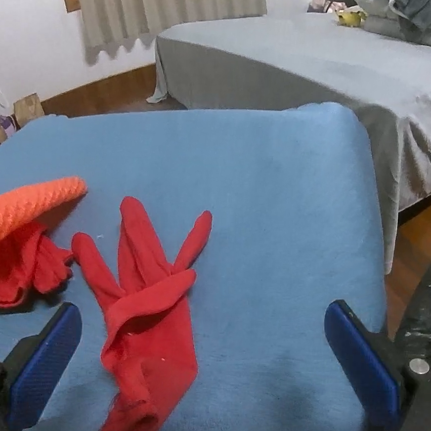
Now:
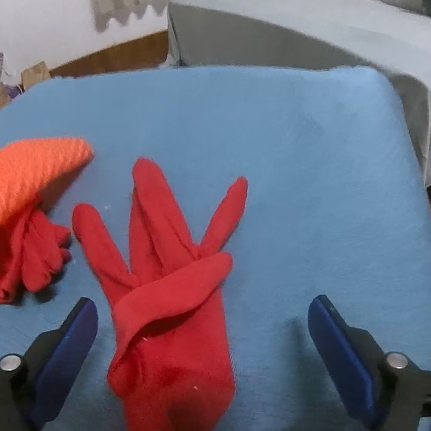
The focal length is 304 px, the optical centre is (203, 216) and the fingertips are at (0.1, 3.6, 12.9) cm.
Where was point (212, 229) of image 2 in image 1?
[182, 252]
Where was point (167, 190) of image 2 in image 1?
[148, 222]
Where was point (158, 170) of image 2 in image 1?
[141, 206]
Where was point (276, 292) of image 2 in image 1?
[232, 300]
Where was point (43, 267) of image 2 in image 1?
[54, 276]
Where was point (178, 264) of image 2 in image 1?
[155, 279]
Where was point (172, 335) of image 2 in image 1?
[150, 331]
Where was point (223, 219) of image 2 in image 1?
[191, 244]
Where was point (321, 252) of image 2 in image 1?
[270, 269]
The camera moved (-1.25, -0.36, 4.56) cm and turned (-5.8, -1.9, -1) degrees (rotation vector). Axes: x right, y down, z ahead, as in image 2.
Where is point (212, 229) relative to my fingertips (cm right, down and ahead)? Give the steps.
In image 1: (182, 252)
Lens distortion: small
Corrected for the turn = (182, 252) rotated by (5.8, 1.9, 1) degrees = (192, 221)
Disparity in x = 192 − 212 = -20 px
Pixels from centre = 192 − 203 = -11 px
Depth = (focal length × move right − pixels from centre × move ahead) ÷ disparity = (304 × (-1.25) − (-11) × 4.56) ÷ (-20) = (-380 − (-50.16)) ÷ (-20) = -329.84 ÷ (-20) = 16.5 cm
Right of the camera = (x − centre x) × depth ÷ focal length = (212 − 203) × 16.5 ÷ 304 = 0.5 cm
Down from the camera = (y − centre y) × depth ÷ focal length = (229 − 216) × 16.5 ÷ 304 = 0.7 cm
From the fingertips = (right, down, depth) − fingertips = (0.5, 0.7, 16.5) − (0.1, 3.6, 12.9) = (0.4, -2.9, 3.6) cm
Would the fingertips close on that exact spot? no
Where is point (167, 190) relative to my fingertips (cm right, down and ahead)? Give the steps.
In image 1: (148, 222)
Lens distortion: small
Corrected for the turn = (148, 222) rotated by (5.8, 1.9, 1) degrees = (158, 190)
Disparity in x = 158 − 167 = -9 px, too small to triangulate
Depth by eye ≈ 17.5 cm
Right of the camera = (x − centre x) × depth ÷ focal length = (167 − 203) × 17.5 ÷ 304 = -2.1 cm
Down from the camera = (y − centre y) × depth ÷ focal length = (190 − 216) × 17.5 ÷ 304 = -1.5 cm
From the fingertips = (right, down, depth) − fingertips = (-2.1, -1.5, 17.5) − (0.1, 3.6, 12.9) = (-2.2, -5.1, 4.6) cm
Would the fingertips close on that exact spot? no
